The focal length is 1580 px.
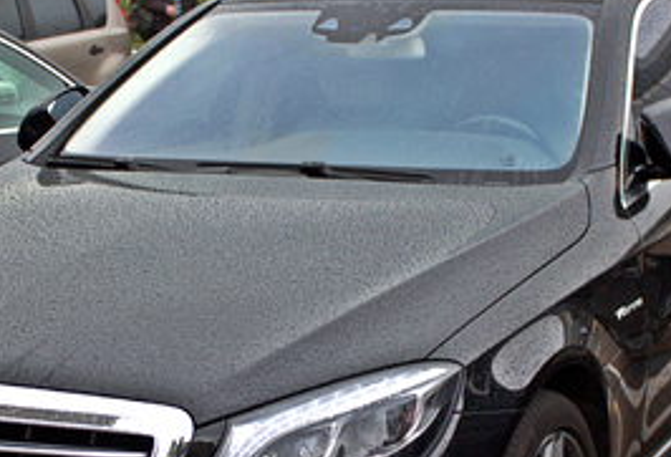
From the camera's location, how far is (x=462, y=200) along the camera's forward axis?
374 cm

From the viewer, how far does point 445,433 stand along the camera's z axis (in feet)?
9.69

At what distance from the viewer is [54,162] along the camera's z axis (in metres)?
4.34

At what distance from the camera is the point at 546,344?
3.28 meters

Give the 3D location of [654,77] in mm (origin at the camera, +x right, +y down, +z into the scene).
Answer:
(873, -412, 4400)

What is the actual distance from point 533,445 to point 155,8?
48.8 ft

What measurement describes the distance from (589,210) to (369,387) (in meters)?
1.06

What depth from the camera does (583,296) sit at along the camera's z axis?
3.52 metres

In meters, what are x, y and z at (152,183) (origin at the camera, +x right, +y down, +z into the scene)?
(-0.47, -0.12, 4.03)

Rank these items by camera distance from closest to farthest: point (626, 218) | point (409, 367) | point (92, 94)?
point (409, 367)
point (626, 218)
point (92, 94)

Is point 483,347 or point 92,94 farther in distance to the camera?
point 92,94

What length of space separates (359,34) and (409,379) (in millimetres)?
1725

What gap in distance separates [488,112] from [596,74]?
0.31 m

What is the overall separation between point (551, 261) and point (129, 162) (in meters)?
1.29

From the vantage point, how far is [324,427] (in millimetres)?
2854

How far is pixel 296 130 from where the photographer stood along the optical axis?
4205 millimetres

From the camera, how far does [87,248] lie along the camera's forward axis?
11.5ft

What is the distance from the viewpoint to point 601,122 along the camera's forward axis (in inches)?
159

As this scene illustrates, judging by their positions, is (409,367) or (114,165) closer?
(409,367)

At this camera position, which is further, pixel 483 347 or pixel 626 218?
pixel 626 218

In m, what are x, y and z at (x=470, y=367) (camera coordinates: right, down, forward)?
(0.26, 0.27, 3.05)

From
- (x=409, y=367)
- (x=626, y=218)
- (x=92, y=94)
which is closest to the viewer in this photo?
(x=409, y=367)

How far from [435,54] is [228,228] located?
1026 mm
